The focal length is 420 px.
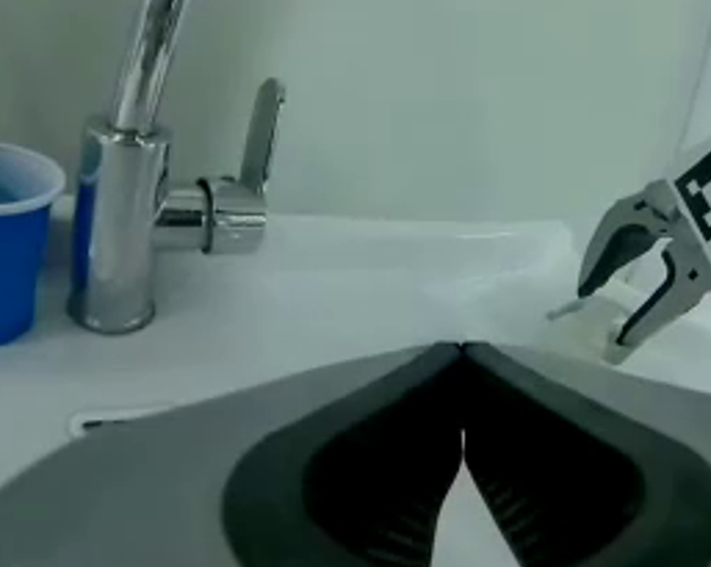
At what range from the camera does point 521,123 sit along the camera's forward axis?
57.0cm

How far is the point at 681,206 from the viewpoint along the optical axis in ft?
0.773

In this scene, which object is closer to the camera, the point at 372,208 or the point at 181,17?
the point at 181,17

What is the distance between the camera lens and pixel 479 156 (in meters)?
0.562

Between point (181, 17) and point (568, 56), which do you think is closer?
point (181, 17)

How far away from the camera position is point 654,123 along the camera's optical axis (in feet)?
2.589

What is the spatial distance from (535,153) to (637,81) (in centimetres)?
36.4

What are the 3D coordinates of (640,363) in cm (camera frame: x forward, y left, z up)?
(33.0, -24.4, -8.7)

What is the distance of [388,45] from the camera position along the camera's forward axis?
1.351 feet

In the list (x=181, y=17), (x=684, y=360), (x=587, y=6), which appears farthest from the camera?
(x=587, y=6)

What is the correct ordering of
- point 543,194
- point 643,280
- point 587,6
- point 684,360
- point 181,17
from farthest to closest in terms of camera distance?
point 643,280 > point 543,194 > point 587,6 > point 684,360 > point 181,17

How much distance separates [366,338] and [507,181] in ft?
1.441

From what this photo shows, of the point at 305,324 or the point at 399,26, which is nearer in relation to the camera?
the point at 305,324

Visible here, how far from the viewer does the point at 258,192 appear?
0.801 ft

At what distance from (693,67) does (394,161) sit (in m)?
0.997

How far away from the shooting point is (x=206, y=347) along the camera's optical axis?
0.246 meters

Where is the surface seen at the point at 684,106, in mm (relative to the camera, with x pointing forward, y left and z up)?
(850, -908, 441)

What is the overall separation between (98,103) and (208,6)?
0.421ft

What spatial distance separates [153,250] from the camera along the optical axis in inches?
8.69

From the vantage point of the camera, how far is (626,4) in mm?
546

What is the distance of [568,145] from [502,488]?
713 millimetres

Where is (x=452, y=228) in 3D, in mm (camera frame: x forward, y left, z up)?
(413, -96, 53)
